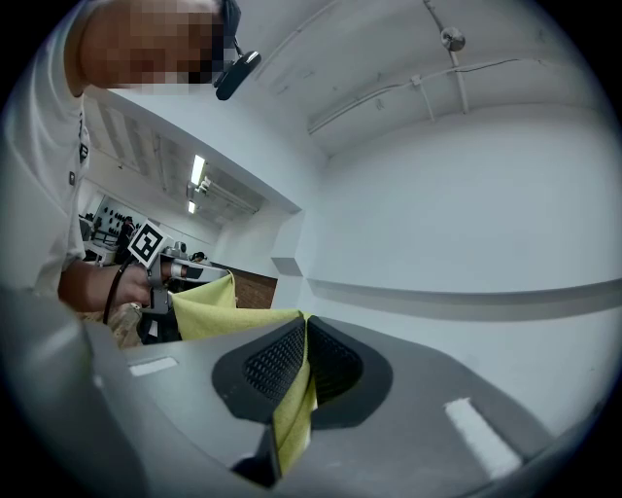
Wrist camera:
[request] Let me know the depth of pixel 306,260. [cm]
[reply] around 131.2 centimeters
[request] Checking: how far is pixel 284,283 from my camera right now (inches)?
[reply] around 56.7 inches
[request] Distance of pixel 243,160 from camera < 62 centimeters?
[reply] no
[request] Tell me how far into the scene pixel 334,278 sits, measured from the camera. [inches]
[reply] around 42.6 inches
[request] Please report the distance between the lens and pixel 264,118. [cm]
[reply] around 114.0 centimeters
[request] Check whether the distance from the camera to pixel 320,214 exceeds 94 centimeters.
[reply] yes
